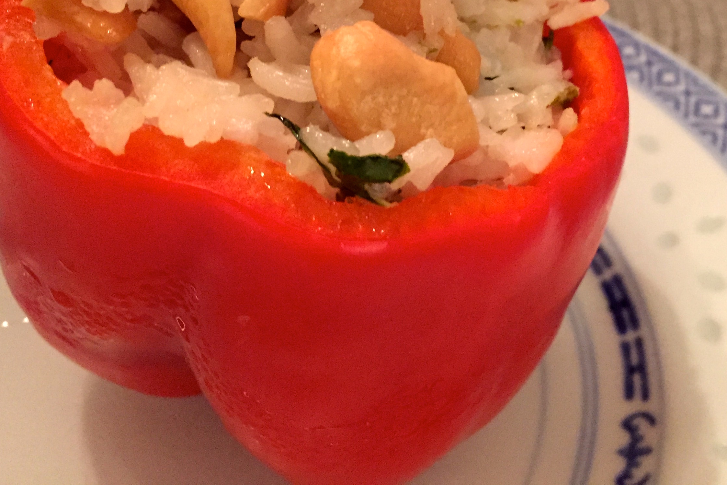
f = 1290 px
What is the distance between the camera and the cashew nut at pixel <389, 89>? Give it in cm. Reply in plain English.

Along the camera's viewing axis, the cashew nut at pixel <389, 89> is 15.6 cm out.

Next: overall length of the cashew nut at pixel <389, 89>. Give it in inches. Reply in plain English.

Measured end to end, the cashew nut at pixel <389, 89> is approximately 0.9 in.

